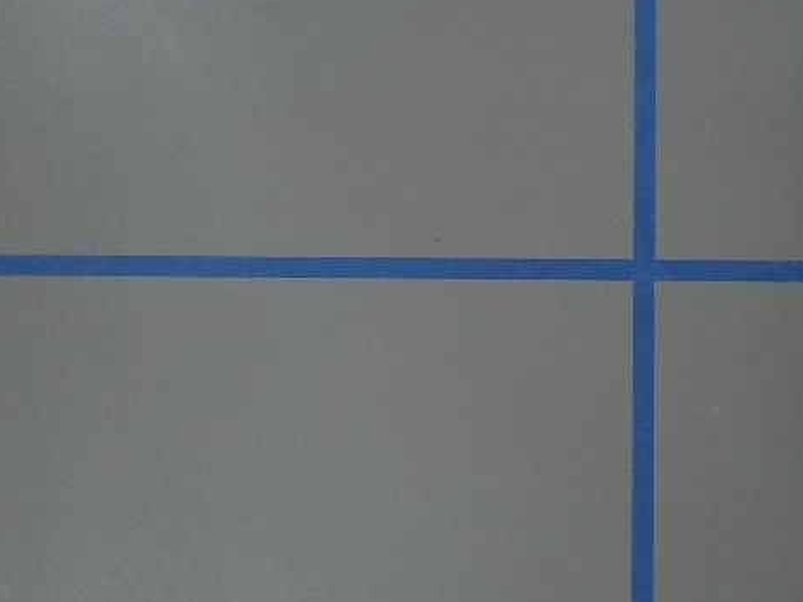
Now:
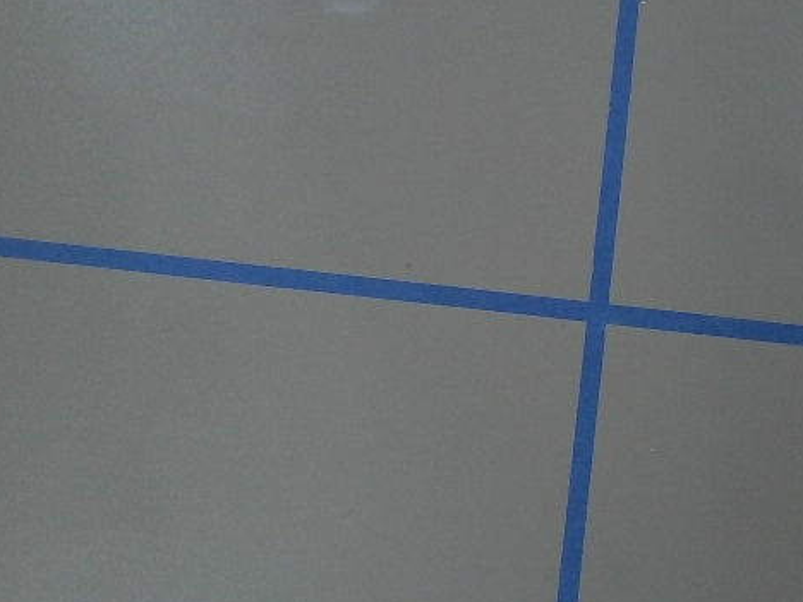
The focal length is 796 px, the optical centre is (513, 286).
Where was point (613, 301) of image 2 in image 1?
[660, 255]
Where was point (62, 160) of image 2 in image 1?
[55, 166]
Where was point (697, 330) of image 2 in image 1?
[753, 277]
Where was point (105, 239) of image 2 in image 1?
[112, 245]
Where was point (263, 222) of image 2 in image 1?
[276, 210]
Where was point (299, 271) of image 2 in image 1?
[321, 259]
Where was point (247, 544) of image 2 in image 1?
[301, 549]
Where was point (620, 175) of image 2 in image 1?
[654, 119]
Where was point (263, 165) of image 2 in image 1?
[269, 149]
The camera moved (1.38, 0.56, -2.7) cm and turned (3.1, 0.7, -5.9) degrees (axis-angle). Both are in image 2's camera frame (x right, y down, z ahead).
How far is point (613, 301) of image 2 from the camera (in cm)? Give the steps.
In image 1: (660, 255)
Lens distortion: small
Without the rotation = (660, 255) rotated by (-3.1, -0.7, 5.9) degrees = (650, 313)
Parallax in x = 650 − 613 = 37 px
Pixels from centre = 650 − 513 = 137 px
Depth = (focal length × move right − pixels from centre × move ahead) ÷ parallax = (796 × 1.38 − 137 × (-2.7)) ÷ 37 = (1098.48 − (-369.9)) ÷ 37 = 1468.38 ÷ 37 = 39.7 cm
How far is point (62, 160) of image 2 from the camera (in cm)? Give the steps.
In image 1: (55, 166)
Lens distortion: small
Without the rotation = (55, 166) rotated by (-3.1, -0.7, 5.9) degrees = (58, 162)
Parallax in x = 58 − 62 = -4 px, too small to triangulate
Estimated depth ≈ 41.2 cm
